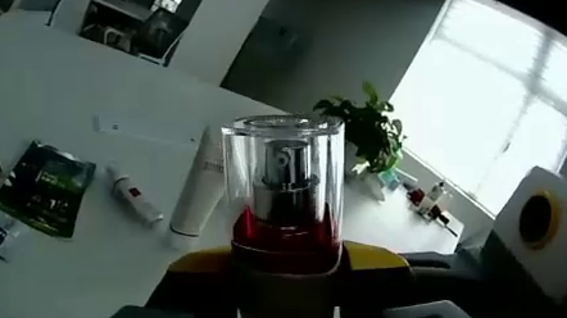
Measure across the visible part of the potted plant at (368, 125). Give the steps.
Physical size ≈ 33.3 cm
Opposite edges: (345, 98), (398, 160)
Apparent size = sqrt((398 - 345)^2 + (160 - 98)^2) = 82 px
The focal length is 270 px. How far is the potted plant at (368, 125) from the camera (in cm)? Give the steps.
Distance = focal length * physical size / apparent size = 270 * 33.3 / 82 = 109.6 cm
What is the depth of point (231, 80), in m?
3.93
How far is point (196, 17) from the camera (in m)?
2.60
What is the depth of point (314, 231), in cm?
8.5
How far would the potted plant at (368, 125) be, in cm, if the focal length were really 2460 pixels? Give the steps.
Distance = focal length * physical size / apparent size = 2460 * 33.3 / 82 = 999.0 cm
